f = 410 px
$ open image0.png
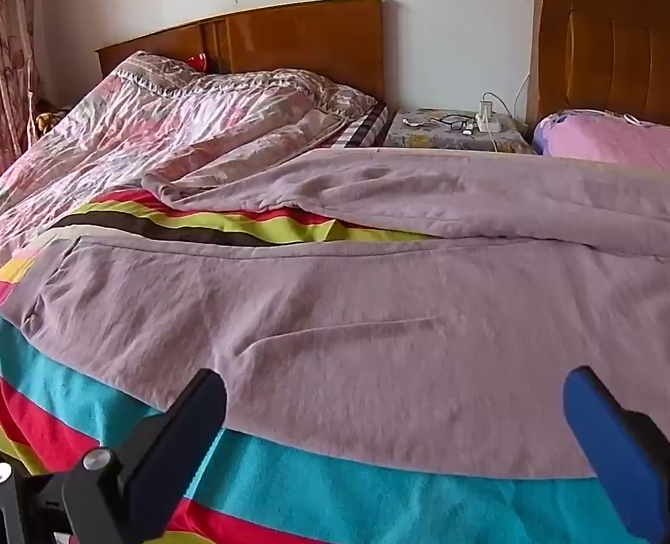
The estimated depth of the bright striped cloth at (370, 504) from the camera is two hundred sixteen millimetres.
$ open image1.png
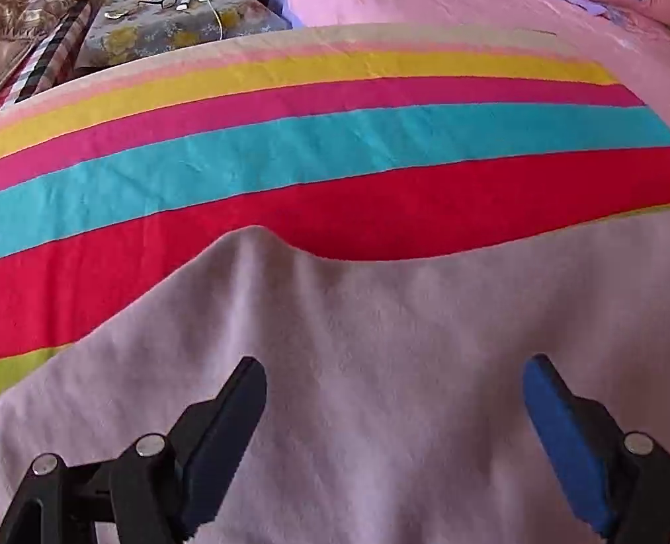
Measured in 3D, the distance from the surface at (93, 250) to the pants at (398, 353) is one hundred sixty-seven millimetres.
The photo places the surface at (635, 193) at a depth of two hundred forty-six millimetres.
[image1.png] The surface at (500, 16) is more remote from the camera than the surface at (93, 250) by five hundred twenty-eight millimetres.
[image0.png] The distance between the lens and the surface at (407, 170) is five hundred seventy-one millimetres.
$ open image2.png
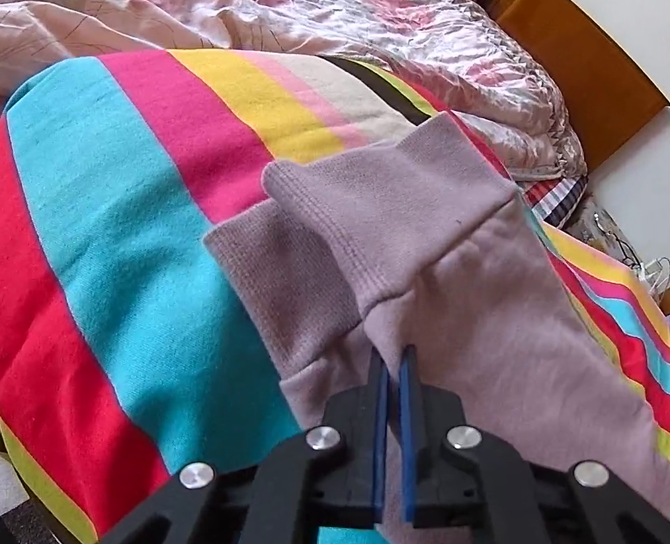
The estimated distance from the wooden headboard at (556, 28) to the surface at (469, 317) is one thousand five hundred thirty-five millimetres.
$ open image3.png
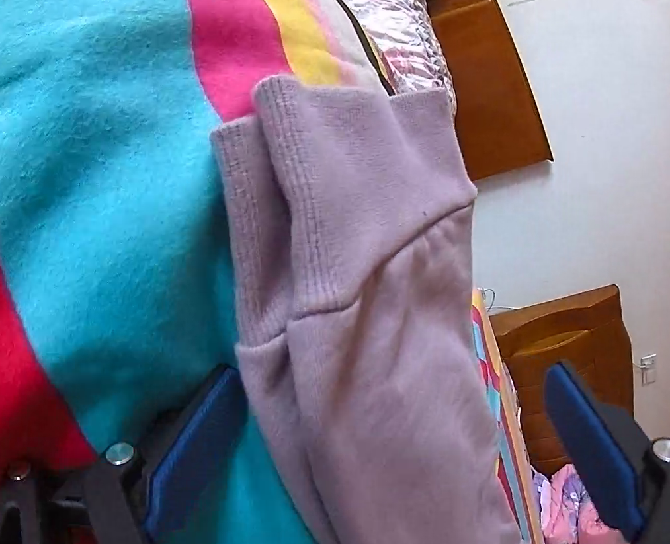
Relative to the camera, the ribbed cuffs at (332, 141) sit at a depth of one hundred seventeen millimetres.
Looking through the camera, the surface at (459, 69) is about one thousand three hundred eighty millimetres away.
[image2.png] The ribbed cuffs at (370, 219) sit one hundred fifty-nine millimetres from the camera.
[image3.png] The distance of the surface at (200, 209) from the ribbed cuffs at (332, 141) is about forty-six millimetres.
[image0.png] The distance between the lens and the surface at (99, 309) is three hundred fifty-seven millimetres.
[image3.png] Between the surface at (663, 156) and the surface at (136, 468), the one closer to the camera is the surface at (136, 468).
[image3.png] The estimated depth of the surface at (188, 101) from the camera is ninety-three millimetres.
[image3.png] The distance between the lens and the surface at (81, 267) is sixty-nine millimetres.
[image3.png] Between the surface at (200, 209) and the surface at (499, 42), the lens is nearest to the surface at (200, 209).
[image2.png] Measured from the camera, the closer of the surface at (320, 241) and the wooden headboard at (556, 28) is the surface at (320, 241).
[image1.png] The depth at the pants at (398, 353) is one hundred sixty-nine millimetres.
